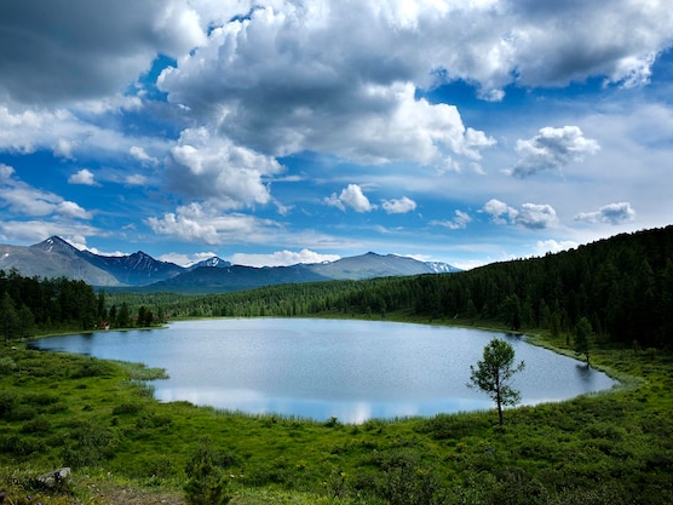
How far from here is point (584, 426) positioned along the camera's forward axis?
3885cm

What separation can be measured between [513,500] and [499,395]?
25.4 meters

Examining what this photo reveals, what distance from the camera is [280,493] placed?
20.6 metres

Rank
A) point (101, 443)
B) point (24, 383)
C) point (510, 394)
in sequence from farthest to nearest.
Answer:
1. point (24, 383)
2. point (510, 394)
3. point (101, 443)

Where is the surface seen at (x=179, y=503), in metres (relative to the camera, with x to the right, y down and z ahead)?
(-6.25, 9.98, 17.72)

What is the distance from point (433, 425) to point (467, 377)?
32.8 meters

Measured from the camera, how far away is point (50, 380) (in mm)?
63686

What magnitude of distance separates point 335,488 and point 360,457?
29.5 ft

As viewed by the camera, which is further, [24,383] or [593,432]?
[24,383]

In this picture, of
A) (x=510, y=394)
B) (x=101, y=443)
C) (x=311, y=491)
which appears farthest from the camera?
(x=510, y=394)

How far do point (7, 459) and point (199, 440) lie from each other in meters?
13.1

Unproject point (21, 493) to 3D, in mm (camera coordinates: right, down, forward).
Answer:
(-9868, 7535, 13784)

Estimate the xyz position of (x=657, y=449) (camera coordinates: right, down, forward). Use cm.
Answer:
(2210, 1359, 3158)

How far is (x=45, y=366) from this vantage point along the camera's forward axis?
244 ft

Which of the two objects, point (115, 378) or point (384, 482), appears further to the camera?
point (115, 378)

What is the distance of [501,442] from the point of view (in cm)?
3600

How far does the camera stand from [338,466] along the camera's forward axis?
101 feet

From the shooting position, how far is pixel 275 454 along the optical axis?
3388cm

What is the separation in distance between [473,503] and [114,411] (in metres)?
40.0

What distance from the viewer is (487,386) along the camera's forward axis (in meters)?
44.0

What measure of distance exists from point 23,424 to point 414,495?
37412 millimetres

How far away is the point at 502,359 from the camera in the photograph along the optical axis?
1720 inches
